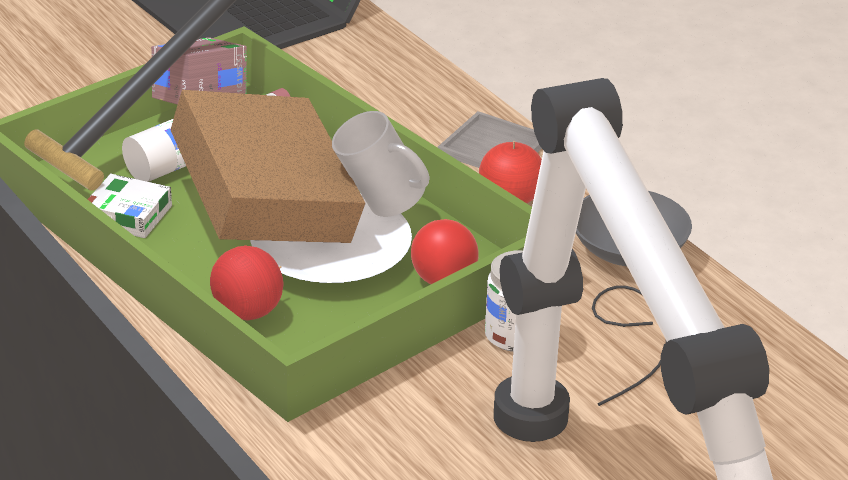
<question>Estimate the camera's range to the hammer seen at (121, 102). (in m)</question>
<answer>2.41</answer>
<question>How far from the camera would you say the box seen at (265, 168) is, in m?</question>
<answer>2.28</answer>
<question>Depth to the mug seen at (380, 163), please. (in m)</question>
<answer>2.28</answer>
